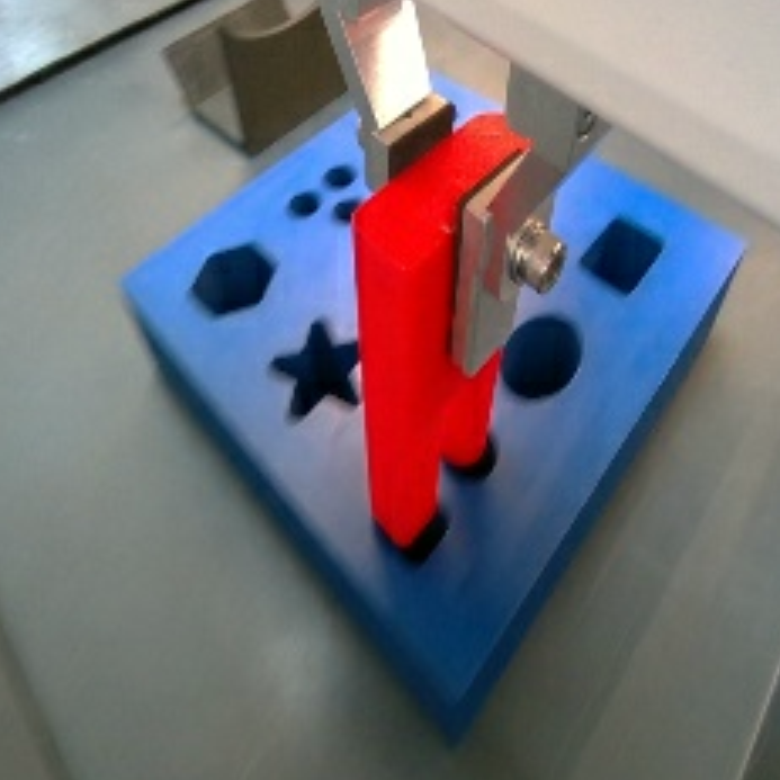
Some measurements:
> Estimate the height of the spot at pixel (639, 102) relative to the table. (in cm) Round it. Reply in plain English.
Relative to the table, the height of the spot at pixel (639, 102) is 19 cm.
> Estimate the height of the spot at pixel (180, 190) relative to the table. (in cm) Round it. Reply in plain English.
Measured up from the table, the spot at pixel (180, 190) is at 0 cm.
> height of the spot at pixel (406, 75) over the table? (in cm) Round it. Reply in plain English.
Measured up from the table, the spot at pixel (406, 75) is at 16 cm.
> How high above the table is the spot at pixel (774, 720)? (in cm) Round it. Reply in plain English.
Relative to the table, the height of the spot at pixel (774, 720) is 0 cm.
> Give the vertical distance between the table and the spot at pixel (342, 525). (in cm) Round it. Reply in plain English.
Measured up from the table, the spot at pixel (342, 525) is at 5 cm.
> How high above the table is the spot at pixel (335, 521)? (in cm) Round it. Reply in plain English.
Relative to the table, the height of the spot at pixel (335, 521) is 5 cm.
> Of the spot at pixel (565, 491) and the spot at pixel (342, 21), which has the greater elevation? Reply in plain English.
The one that's higher is the spot at pixel (342, 21).
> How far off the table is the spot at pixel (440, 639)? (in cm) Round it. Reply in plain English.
Measured up from the table, the spot at pixel (440, 639) is at 5 cm.
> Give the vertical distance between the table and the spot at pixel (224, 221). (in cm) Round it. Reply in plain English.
Measured up from the table, the spot at pixel (224, 221) is at 5 cm.
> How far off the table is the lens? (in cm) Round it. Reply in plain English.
The camera is 22 cm above the table.
